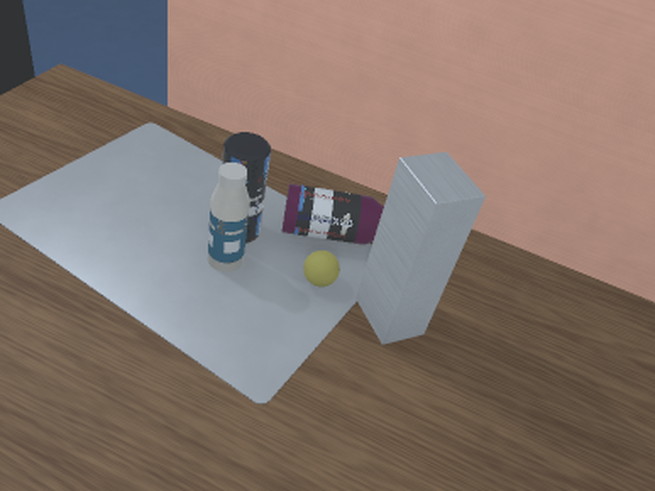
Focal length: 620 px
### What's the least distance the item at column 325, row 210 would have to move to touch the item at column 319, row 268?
About 35 mm.

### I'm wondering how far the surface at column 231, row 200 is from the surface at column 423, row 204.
About 211 mm.

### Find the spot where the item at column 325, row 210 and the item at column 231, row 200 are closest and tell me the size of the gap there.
About 54 mm.

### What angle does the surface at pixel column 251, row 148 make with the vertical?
About 88 deg.

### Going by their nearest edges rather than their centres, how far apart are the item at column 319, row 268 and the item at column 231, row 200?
About 72 mm.

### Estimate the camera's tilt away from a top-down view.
About 48 deg.

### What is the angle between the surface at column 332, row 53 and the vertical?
About 0 deg.

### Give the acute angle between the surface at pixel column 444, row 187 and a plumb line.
About 90 deg.

